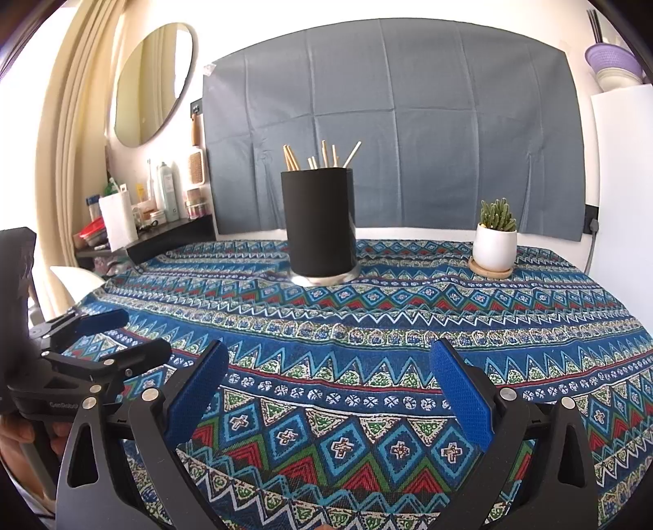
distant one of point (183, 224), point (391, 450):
point (183, 224)
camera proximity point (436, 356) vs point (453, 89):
point (436, 356)
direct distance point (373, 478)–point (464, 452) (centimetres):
6.1
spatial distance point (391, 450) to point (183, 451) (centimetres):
14.2
